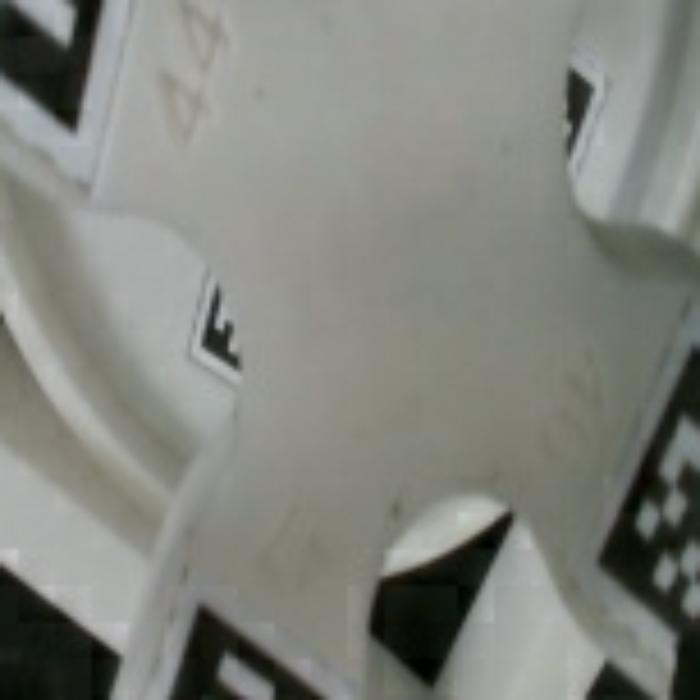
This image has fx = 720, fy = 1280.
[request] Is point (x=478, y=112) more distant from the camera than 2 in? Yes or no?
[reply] Yes.
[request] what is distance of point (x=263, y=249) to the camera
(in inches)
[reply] Close to 3.2 in.
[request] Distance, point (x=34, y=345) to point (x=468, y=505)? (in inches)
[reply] The distance is about 4.9 in.
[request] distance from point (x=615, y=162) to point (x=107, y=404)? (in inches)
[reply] Around 5.8 in, point to point.
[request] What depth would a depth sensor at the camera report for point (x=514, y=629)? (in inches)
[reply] About 8.7 in.
